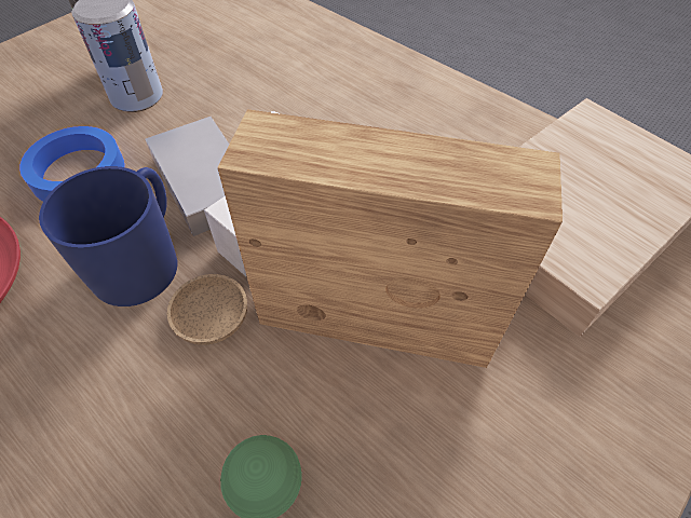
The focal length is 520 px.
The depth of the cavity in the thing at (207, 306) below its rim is 1.1 cm.
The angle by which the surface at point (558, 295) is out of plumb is 0 degrees.
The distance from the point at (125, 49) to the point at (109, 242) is 29.2 cm.
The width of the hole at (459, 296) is 1.2 cm.
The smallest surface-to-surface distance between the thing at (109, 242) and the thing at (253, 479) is 17.5 cm.
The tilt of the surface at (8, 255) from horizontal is 18 degrees.
